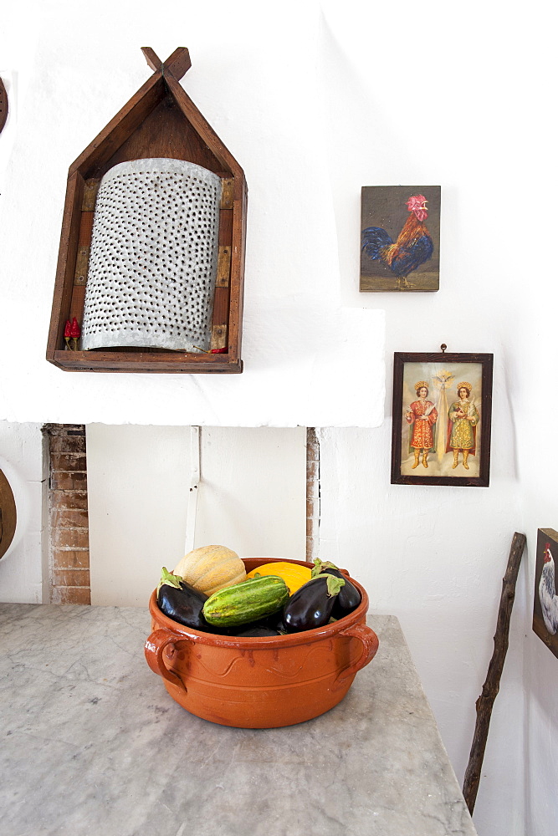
What would the wooden shrine-shaped shelf measure tip to tip? Answer: 0.73 m
What would the perforated white metal sheet measure tip to tip? Answer: 0.40 m
What's the range from the camera to the terracotta bowl? Answer: 1.22 m
Please compare the wooden shrine-shaped shelf and the striped zucchini and say which is nearer to the camera. Answer: the striped zucchini
How wide is the perforated white metal sheet, so I know how far to open the claw? Answer: 0.27 m
